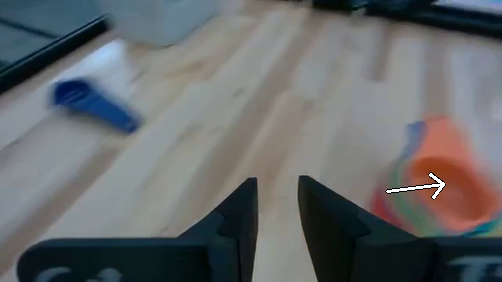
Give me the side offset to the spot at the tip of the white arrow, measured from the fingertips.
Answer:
144 mm to the right
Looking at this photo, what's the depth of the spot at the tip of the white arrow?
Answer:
~204 mm
